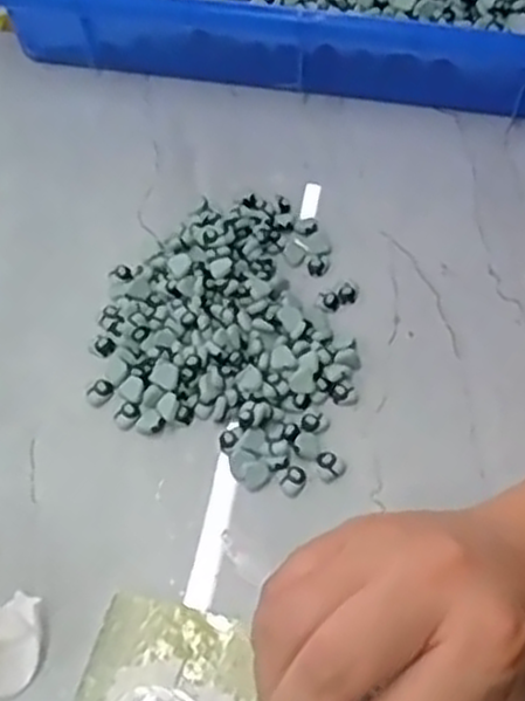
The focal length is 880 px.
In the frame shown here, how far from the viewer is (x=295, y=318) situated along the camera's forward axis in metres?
0.42

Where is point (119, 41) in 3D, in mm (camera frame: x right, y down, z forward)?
(-82, -178, 501)

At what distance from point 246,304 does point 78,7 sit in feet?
0.65

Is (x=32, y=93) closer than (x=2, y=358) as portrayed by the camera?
No

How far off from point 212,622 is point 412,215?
0.769ft

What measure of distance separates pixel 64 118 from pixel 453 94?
225 mm

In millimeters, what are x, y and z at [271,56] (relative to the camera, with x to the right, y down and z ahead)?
(5, -167, 491)

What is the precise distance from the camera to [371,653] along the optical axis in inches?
8.89

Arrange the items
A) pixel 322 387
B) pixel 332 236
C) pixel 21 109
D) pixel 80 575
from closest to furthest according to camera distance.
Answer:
pixel 80 575 < pixel 322 387 < pixel 332 236 < pixel 21 109

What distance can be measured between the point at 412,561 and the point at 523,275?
0.24 metres

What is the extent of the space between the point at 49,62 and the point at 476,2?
0.25 metres

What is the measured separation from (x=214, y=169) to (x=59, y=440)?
177mm

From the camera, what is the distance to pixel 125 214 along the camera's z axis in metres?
0.47

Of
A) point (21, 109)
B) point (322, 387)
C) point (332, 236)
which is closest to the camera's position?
point (322, 387)

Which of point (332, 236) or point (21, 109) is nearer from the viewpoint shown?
point (332, 236)

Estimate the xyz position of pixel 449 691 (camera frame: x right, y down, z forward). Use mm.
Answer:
(49, 88, 230)

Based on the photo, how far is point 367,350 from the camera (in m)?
0.42

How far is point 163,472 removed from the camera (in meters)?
0.39

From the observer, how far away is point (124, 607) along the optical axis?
358 millimetres

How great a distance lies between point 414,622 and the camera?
0.757 feet

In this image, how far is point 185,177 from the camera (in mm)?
481

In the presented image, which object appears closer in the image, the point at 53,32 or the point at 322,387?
the point at 322,387

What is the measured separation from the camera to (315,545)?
0.27 metres
